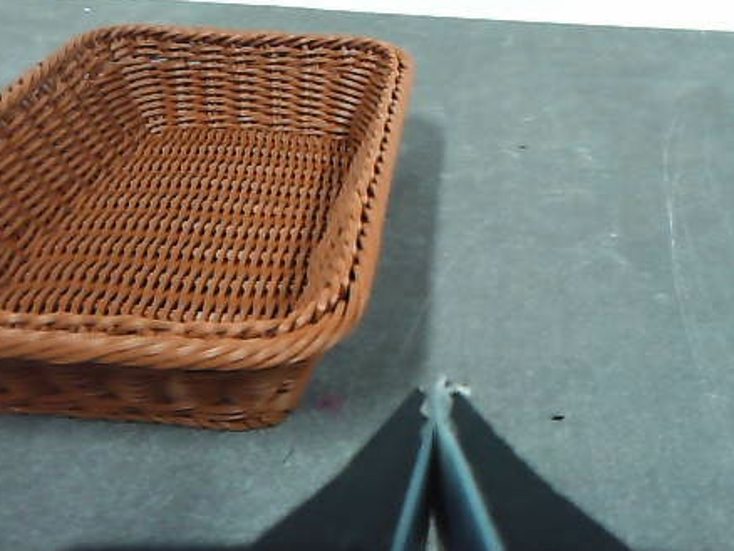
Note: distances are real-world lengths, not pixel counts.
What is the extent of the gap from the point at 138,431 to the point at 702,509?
0.652ft

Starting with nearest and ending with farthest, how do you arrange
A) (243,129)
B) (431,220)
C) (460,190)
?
1. (431,220)
2. (460,190)
3. (243,129)

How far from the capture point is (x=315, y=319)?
23.7 centimetres

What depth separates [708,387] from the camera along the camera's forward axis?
0.978 ft

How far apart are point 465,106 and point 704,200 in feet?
0.592

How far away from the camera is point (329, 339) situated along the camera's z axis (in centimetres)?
23.1

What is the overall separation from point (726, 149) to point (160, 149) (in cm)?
35.3

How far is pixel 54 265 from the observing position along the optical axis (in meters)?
0.349

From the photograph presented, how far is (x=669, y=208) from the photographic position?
1.355ft

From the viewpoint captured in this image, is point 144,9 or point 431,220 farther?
point 144,9

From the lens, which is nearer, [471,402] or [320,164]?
[471,402]

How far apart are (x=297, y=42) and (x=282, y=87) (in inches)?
1.08

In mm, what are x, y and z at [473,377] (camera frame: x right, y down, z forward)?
(43, 41, 303)

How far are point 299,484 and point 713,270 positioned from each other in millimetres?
234

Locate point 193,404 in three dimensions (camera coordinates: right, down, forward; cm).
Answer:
(-5.7, 4.3, 26.2)

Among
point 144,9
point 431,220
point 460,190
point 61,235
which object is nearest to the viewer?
point 61,235

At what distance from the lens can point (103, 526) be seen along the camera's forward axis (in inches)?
9.78

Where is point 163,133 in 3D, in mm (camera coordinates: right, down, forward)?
(-119, -84, 458)

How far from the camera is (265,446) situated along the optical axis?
0.274 metres

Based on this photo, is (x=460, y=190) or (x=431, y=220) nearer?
(x=431, y=220)

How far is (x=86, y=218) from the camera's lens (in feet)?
1.252

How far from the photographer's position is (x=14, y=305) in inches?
12.74

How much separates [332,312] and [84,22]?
52.3cm
